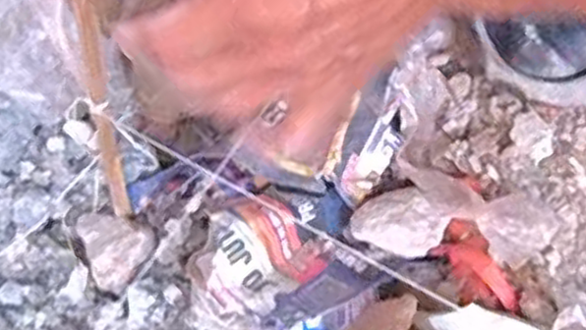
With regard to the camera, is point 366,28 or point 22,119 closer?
point 366,28

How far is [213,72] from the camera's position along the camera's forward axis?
27.9 cm

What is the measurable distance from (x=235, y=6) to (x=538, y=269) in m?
0.21

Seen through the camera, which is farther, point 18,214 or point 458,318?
point 18,214

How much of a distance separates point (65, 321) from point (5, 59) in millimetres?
160

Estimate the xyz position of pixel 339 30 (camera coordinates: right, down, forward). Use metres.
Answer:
(0.017, -0.048, 0.270)

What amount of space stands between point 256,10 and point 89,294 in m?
0.21

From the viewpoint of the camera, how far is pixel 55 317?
38.5cm

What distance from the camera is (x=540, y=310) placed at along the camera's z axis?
35.0 centimetres

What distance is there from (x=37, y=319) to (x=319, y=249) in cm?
15.0

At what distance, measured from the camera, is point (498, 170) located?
0.40 m

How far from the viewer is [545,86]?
414 mm

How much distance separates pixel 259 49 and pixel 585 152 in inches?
9.12

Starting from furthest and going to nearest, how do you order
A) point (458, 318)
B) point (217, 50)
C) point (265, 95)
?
point (458, 318)
point (265, 95)
point (217, 50)

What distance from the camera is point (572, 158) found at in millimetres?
416

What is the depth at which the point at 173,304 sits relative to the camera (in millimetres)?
382

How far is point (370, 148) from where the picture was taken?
1.326ft

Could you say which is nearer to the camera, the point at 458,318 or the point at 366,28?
the point at 366,28

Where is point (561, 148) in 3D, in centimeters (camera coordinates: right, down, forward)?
(14.6, -0.9, 41.6)

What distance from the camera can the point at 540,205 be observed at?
0.38 metres

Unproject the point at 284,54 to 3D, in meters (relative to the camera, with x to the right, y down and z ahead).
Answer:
(-0.003, -0.040, 0.271)

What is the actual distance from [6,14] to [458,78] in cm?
26.5

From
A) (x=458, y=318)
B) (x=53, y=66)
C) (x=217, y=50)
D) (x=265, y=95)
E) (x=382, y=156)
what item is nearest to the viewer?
(x=217, y=50)
